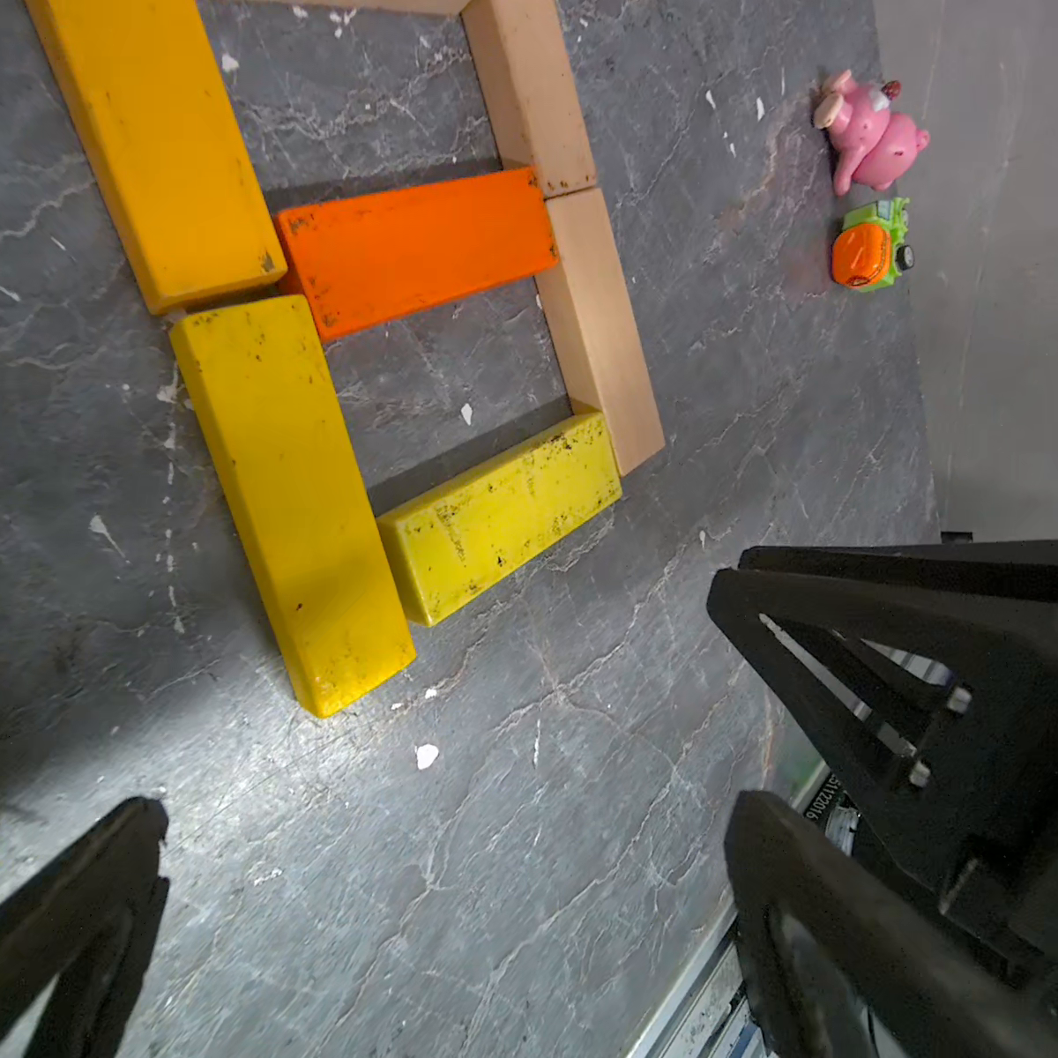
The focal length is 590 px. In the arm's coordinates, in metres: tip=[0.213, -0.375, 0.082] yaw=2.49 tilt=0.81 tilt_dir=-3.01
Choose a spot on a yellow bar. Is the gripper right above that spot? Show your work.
Yellow bar: pixel (460, 538)
Spot straight below the gripper: (287, 734)
Error right in the picture ≈ 0.043 m
Error up in the picture ≈ 0.046 m
Picture right, in the arm's axes = (cos(yaw), sin(yaw)) = (cos(2.49), sin(2.49)) = (-0.795, 0.606)
Picture up, in the arm's axes = (-sin(yaw), cos(yaw)) = (-0.606, -0.795)
Move = error right × picture right + error up × picture up = 0.043 × (-0.795, 0.606) + 0.046 × (-0.606, -0.795) = (-0.062, -0.011) m
Target = tip + move = (0.213, -0.375) + (-0.062, -0.011) = (0.151, -0.386) m
Distance to move = √((-0.062)² + (-0.011)²) = 0.063 m
Lined up (within 0.02 m)? 0.063 ≥ 0.02, so no
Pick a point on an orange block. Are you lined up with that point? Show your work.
Orange block: pixel (390, 255)
Spot straight below the gripper: (287, 734)
Error right in the picture ≈ 0.018 m
Error up in the picture ≈ 0.115 m
Picture right, in the arm's axes = (cos(yaw), sin(yaw)) = (cos(2.49), sin(2.49)) = (-0.795, 0.606)
Picture up, in the arm's axes = (-sin(yaw), cos(yaw)) = (-0.606, -0.795)
Move = error right × picture right + error up × picture up = 0.018 × (-0.795, 0.606) + 0.115 × (-0.606, -0.795) = (-0.084, -0.081) m
Target = tip + move = (0.213, -0.375) + (-0.084, -0.081) = (0.129, -0.456) m
Distance to move = √((-0.084)² + (-0.081)²) = 0.117 m
Lined up (within 0.02 m)? 0.117 ≥ 0.02, so no
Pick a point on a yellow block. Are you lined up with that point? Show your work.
Yellow block: pixel (249, 350)
Spot straight below the gripper: (287, 734)
Error right in the picture ≈ -0.017 m
Error up in the picture ≈ 0.084 m
Picture right, in the arm's axes = (cos(yaw), sin(yaw)) = (cos(2.49), sin(2.49)) = (-0.795, 0.606)
Picture up, in the arm's axes = (-sin(yaw), cos(yaw)) = (-0.606, -0.795)
Move = error right × picture right + error up × picture up = -0.017 × (-0.795, 0.606) + 0.084 × (-0.606, -0.795) = (-0.037, -0.077) m
Target = tip + move = (0.213, -0.375) + (-0.037, -0.077) = (0.176, -0.452) m
Distance to move = √((-0.037)² + (-0.077)²) = 0.085 m
Lined up (within 0.02 m)? 0.085 ≥ 0.02, so no
